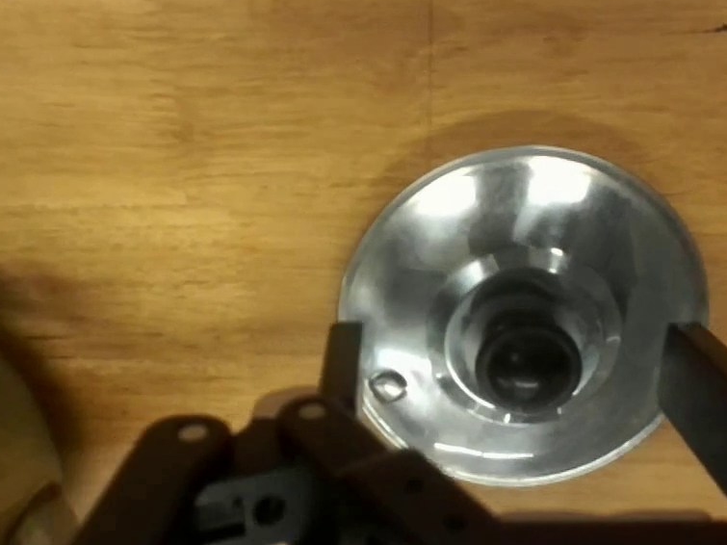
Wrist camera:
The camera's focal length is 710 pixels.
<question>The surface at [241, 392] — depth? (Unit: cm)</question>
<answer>Approx. 20.5 cm.</answer>
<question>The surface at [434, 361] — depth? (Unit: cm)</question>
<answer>Approx. 18.4 cm.</answer>
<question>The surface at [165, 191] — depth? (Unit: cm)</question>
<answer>Approx. 18.9 cm.</answer>
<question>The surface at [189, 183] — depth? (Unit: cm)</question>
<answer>Approx. 18.8 cm.</answer>
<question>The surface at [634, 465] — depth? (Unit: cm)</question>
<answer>Approx. 20.2 cm.</answer>
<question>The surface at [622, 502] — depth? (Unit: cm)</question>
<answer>Approx. 20.6 cm.</answer>
